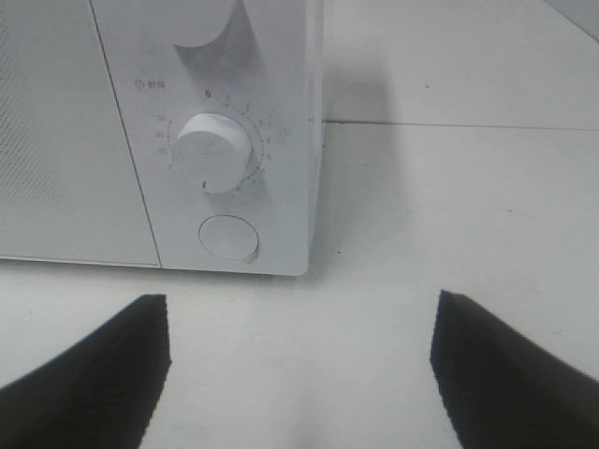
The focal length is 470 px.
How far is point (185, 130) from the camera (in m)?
0.22
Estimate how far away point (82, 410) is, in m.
0.08
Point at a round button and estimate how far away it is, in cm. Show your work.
Position in the image: (228, 238)
Endpoints: (198, 234), (258, 240)
Span in pixels = sqrt((258 - 198)**2 + (240 - 234)**2) = 60 px
Physical span ~ 3.6 cm
Distance = focal length * physical span / span in pixels = 470 * 3.6 / 60 = 28.2 cm
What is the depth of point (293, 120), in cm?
23.0
